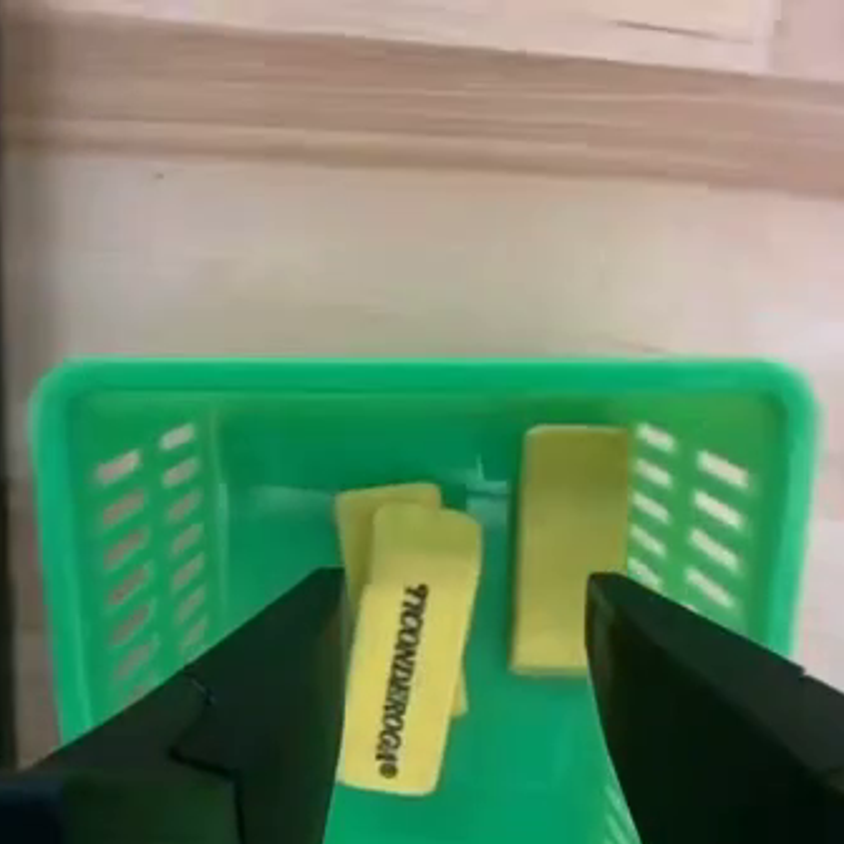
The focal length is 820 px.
I need to center on the green basket at pixel (197, 454). Shift left or right?
Left.
Approach-axis distance from fingertips to the yellow eraser at pixel (416, 608), please. Report lengths in centimetres. Round it. Say it as you would aloud.
Four centimetres.
aligned with the yellow eraser at pixel (416, 608) within 4.4 centimetres?
Yes.
how far in front of the tool tip is the green basket at pixel (197, 454), along the approach
Report lengths in centimetres. Round it. Say it as you would aloud.
Six centimetres.
